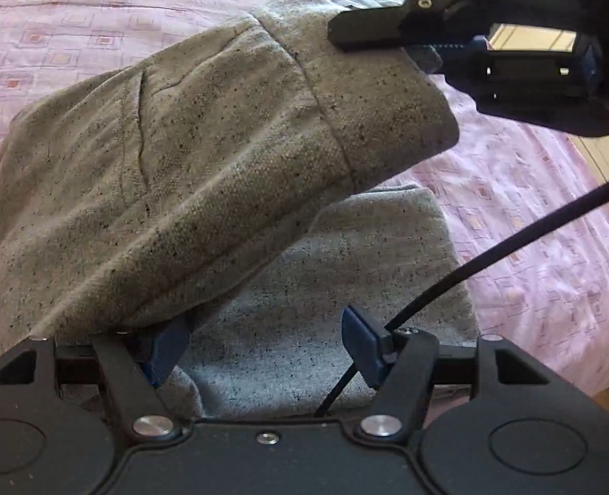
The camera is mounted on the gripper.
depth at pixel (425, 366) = 85 millimetres
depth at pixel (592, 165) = 1431 millimetres
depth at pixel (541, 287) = 368 millimetres
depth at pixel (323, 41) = 124 millimetres
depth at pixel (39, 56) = 280 millimetres
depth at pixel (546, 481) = 44 millimetres
